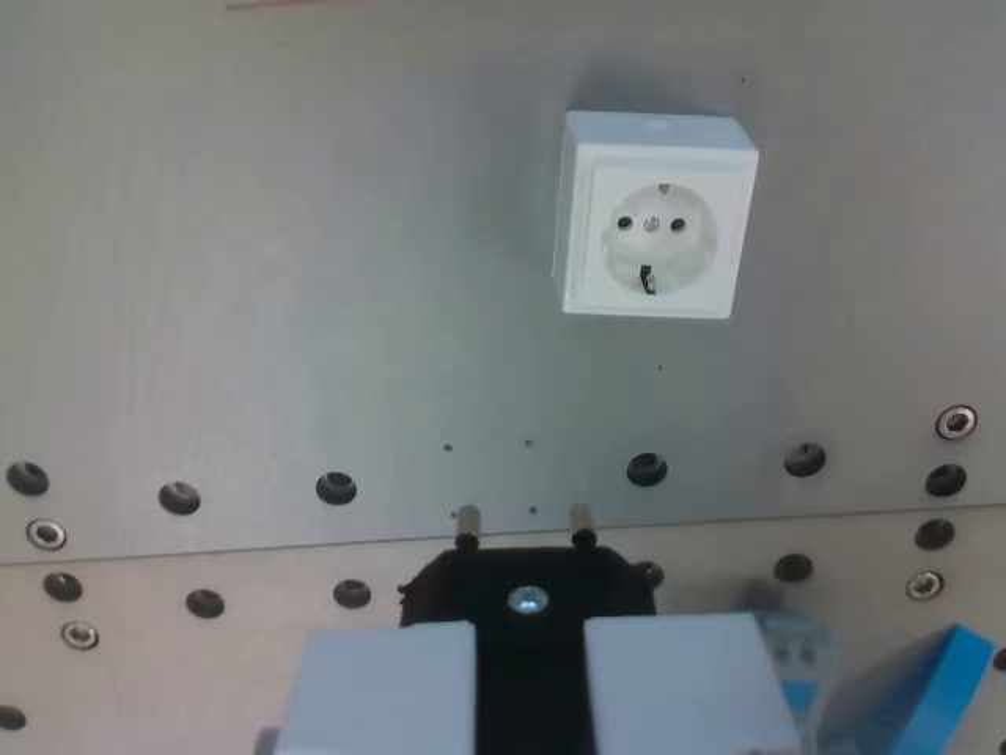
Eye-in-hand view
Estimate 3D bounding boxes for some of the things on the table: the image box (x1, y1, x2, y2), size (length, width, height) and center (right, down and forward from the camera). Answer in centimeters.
white power socket: [553, 112, 758, 319]; [6.2, 6.0, 5.7]; [4.9, -6.0, 33.6] cm

